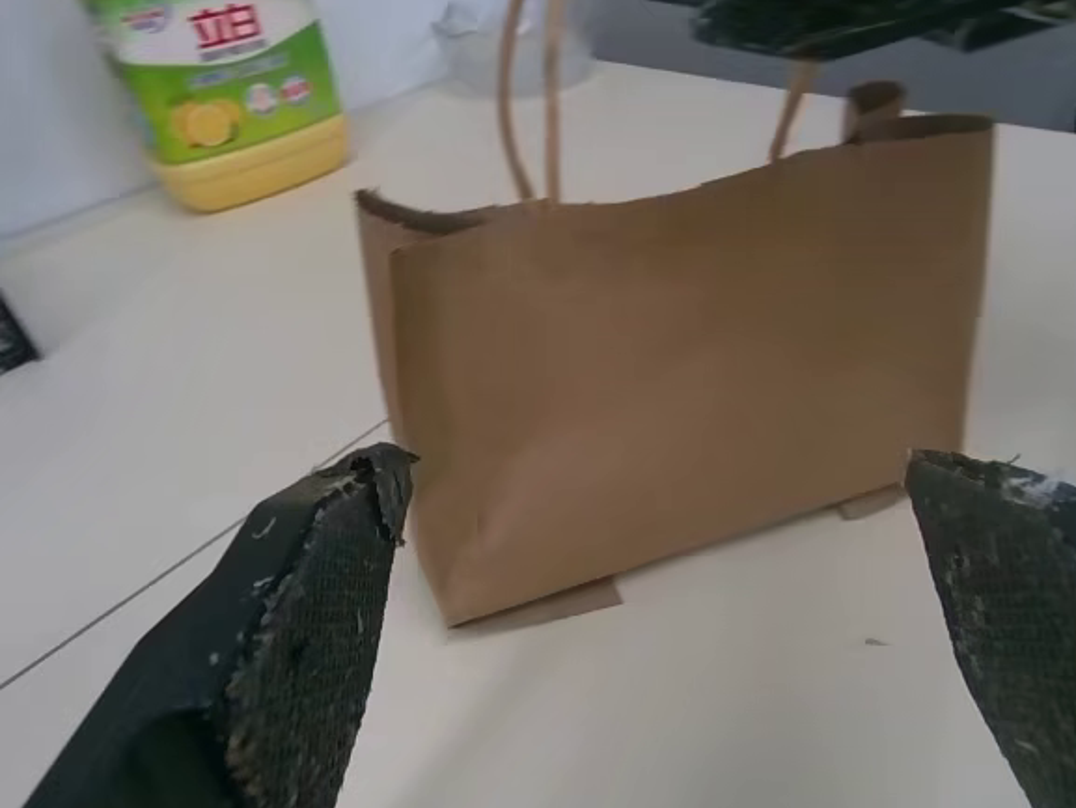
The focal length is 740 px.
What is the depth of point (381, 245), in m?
0.197
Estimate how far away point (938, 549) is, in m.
0.093
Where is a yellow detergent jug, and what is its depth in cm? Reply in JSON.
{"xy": [215, 71], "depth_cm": 48.2}
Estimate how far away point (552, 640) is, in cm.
23.8
